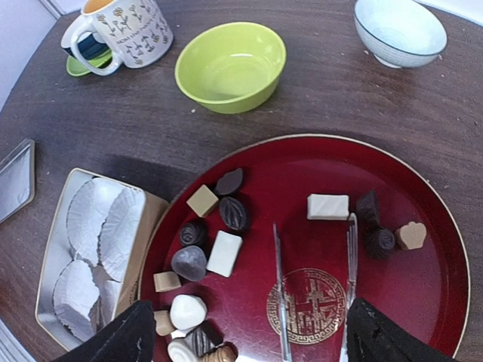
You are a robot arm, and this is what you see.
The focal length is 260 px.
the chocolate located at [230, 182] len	3.0 centimeters.
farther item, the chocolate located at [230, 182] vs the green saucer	The green saucer.
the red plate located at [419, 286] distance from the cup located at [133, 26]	41.7 centimeters.
